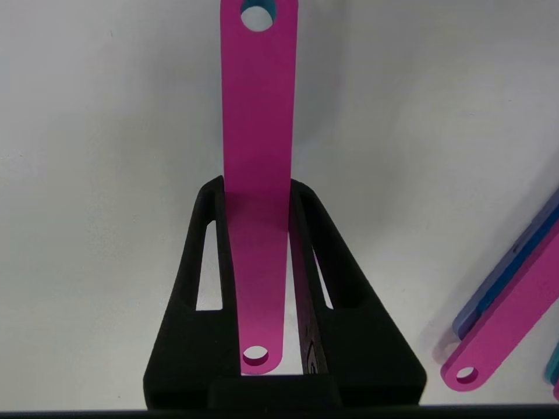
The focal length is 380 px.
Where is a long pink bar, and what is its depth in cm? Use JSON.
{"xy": [258, 116], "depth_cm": 10.6}
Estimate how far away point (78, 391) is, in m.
0.174
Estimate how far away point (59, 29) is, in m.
0.121
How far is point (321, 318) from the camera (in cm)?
7.8
